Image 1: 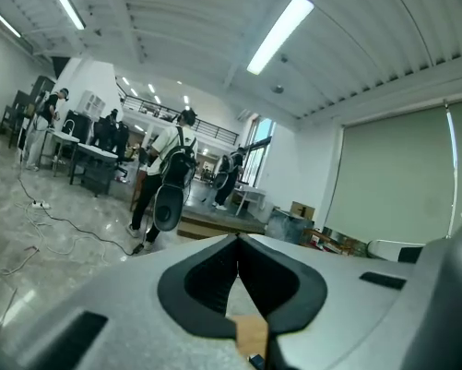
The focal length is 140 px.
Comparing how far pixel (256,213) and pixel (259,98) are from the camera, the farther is pixel (256,213).
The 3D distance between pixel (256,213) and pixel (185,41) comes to 3.80m.
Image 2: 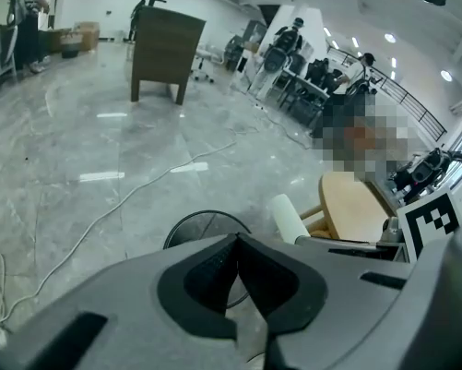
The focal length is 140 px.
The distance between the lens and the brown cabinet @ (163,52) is 0.67m.
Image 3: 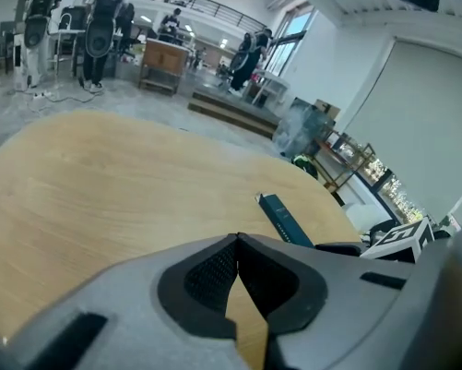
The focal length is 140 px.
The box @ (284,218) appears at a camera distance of 0.27m.
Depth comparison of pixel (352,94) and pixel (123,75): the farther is pixel (123,75).
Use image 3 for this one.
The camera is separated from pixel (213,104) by 1.99m.
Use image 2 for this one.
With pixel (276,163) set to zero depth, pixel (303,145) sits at 0.54m.
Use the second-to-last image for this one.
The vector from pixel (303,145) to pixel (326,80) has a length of 2.29m.
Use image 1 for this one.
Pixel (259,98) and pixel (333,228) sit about 2.79m from each other.
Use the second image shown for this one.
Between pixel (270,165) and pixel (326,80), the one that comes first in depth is pixel (270,165).
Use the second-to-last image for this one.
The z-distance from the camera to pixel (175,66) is 0.79m.
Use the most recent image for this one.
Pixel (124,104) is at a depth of 1.14m.
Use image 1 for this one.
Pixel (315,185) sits 2.21m from the camera.
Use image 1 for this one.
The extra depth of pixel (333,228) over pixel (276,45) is 0.93m.
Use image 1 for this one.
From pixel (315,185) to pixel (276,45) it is 2.16m.
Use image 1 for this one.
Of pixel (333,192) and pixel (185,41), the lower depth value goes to pixel (185,41).
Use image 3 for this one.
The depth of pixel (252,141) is 1.84m.
